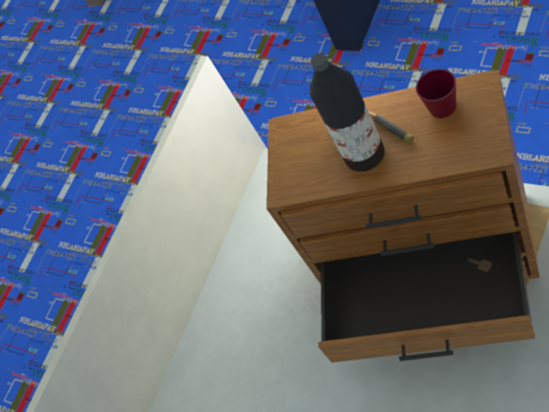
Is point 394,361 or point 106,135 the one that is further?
point 106,135

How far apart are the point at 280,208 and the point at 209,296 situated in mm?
648

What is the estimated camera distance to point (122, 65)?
4060 millimetres

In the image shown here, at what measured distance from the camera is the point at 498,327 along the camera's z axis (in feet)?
5.75

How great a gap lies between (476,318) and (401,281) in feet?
0.67

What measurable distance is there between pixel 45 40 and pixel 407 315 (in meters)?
3.09

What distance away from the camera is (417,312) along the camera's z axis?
6.313 feet

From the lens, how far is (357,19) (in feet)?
11.43

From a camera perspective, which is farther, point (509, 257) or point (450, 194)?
point (509, 257)

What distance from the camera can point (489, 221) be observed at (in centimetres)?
177.3

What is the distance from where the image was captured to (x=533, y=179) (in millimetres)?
2954

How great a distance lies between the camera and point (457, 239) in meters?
1.84

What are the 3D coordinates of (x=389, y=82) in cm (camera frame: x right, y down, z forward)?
(46.8, -50.4, 341.2)

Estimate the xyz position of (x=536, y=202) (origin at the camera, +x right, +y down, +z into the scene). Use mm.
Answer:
(666, -10, 2121)

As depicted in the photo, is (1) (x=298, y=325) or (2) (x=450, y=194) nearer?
(2) (x=450, y=194)

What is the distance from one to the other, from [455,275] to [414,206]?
0.30 m

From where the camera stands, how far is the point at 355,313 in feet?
6.49
